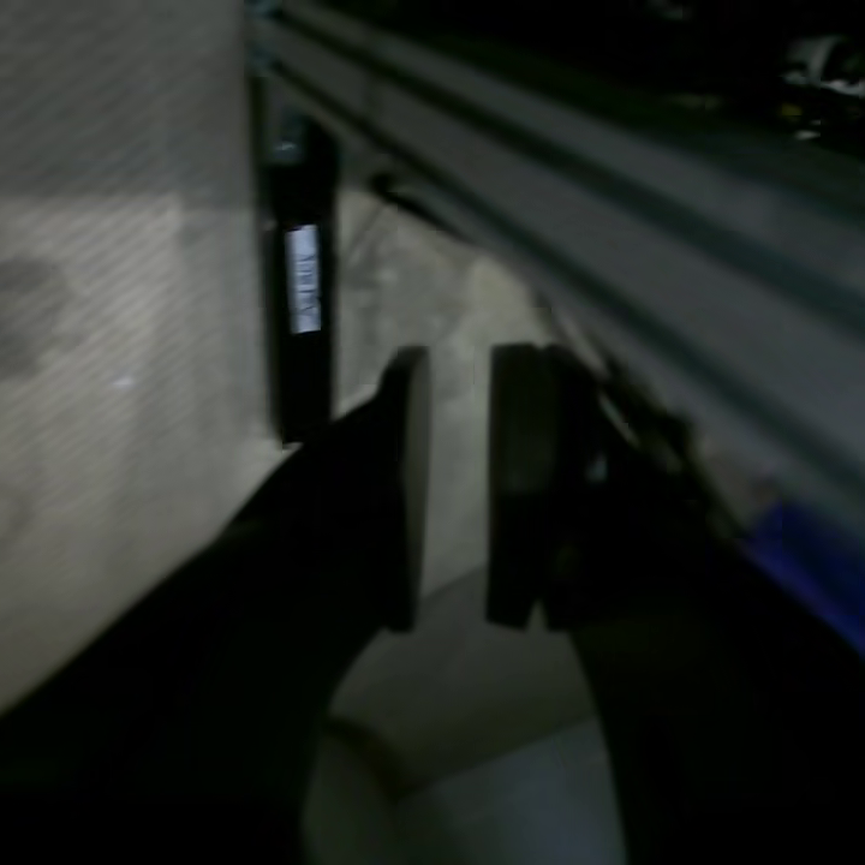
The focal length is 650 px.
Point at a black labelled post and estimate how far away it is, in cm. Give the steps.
Position in the image: (303, 288)
Edges: (261, 262), (334, 259)
Size in pixels = √((334 − 261)² + (262 − 259)²) = 73 px
Real size ≈ 6.1 cm
Distance from the camera = focal length × real size / size in pixels = 650 × 6.1 / 73 = 54.3 cm
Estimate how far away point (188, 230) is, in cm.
54.8
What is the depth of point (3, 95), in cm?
44.7
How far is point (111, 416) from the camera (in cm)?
60.1
